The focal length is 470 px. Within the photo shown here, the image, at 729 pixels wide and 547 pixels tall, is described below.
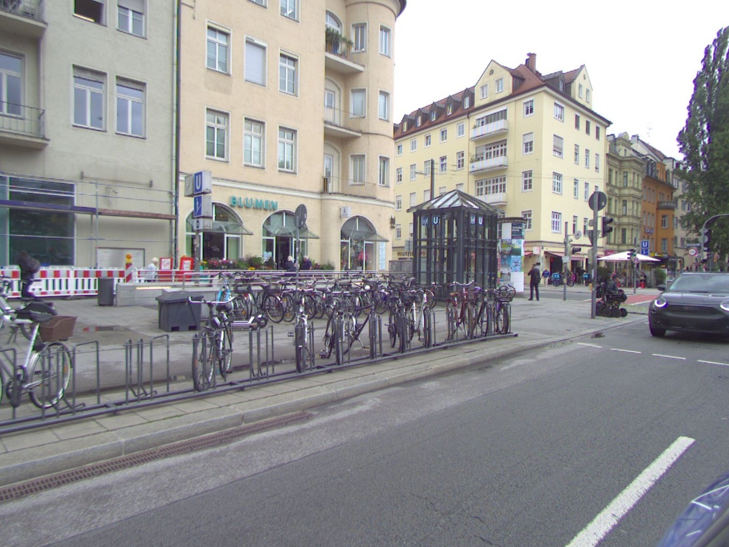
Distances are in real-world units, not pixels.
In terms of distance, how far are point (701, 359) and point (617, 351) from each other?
3.95 ft

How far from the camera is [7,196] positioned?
1523 centimetres

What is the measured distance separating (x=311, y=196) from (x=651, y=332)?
17211 millimetres

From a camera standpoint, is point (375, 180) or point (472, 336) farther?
point (375, 180)

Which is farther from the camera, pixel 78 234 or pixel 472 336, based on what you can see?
pixel 78 234

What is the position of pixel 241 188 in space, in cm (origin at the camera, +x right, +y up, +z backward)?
(-590, 389, -2189)

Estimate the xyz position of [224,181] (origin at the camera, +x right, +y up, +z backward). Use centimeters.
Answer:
(-654, 409, -2121)

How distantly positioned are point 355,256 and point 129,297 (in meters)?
19.6

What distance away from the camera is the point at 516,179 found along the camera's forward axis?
152ft

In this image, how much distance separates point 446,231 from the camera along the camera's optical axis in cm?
1931

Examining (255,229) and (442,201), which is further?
(255,229)

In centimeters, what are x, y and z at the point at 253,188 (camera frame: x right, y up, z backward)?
(-542, 399, -2230)

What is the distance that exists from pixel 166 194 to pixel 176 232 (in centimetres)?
186

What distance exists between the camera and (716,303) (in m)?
10.3

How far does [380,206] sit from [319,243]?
4.76 meters

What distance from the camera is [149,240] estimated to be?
18.9m

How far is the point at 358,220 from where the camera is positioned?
87.9 feet

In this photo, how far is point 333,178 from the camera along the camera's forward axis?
27653 millimetres

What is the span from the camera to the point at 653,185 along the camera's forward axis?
6785 cm

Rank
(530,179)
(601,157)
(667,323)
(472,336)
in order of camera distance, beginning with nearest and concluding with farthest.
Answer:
(472,336) < (667,323) < (530,179) < (601,157)

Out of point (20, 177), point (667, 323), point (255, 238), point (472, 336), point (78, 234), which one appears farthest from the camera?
point (255, 238)

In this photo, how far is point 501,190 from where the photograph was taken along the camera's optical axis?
154 ft

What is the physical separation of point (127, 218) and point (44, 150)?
11.9 feet
